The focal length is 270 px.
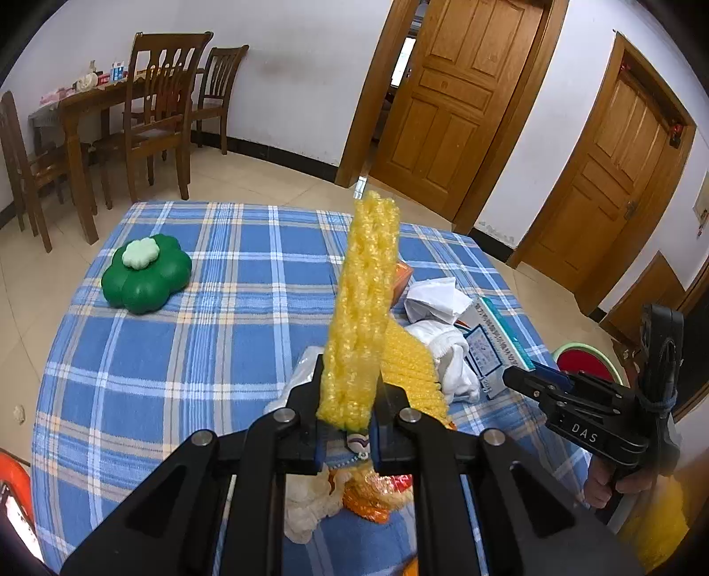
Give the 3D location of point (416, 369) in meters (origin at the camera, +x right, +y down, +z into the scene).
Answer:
(0.036, 0.042, 0.144)

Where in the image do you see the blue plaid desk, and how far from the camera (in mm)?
(220, 310), 217 mm

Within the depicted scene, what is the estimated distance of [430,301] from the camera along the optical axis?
0.24 meters

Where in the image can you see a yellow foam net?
(361, 310)

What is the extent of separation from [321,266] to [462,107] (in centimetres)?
183.7

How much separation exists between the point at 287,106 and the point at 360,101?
526 mm

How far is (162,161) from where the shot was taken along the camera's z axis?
1.54m

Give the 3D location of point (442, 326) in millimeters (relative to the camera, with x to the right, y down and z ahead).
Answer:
(80, 29, 230)

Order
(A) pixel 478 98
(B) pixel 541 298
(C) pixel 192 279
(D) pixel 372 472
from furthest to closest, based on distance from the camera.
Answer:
1. (B) pixel 541 298
2. (A) pixel 478 98
3. (C) pixel 192 279
4. (D) pixel 372 472

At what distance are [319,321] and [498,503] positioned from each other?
0.685 ft

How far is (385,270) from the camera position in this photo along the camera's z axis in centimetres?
9.1

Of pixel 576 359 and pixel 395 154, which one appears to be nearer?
pixel 576 359

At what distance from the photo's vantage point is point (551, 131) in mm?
1062

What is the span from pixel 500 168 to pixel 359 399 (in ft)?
5.75

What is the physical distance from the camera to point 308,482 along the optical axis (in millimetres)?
113

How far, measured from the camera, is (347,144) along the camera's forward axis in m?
1.61

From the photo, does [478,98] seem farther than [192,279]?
Yes

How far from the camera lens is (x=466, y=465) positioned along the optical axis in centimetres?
6.2

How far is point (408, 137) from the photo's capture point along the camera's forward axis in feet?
5.75

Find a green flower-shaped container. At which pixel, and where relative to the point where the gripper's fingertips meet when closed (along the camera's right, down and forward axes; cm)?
(145, 272), offset (-17.8, -5.3, 5.6)
